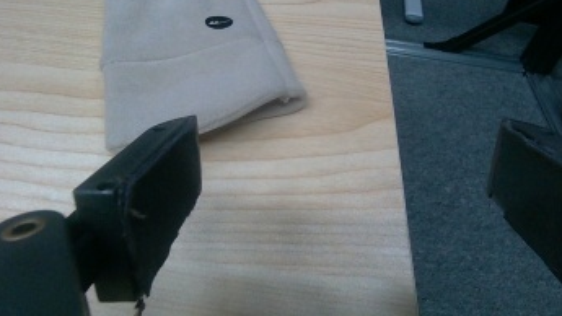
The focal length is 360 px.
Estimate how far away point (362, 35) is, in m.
0.219
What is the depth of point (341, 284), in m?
0.114
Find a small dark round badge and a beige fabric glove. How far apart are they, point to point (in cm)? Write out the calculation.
Small dark round badge: at (217, 21), depth ≈ 19.3 cm
Beige fabric glove: at (196, 61), depth ≈ 17.0 cm
Gap across the image ≈ 2.6 cm
Depth gap = 19.3 − 17.0 = 2.3 cm
Straight-line distance = √(gap across the image² + depth gap²) = √(2.6² + 2.3²) = 3.5 cm
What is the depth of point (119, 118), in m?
0.148
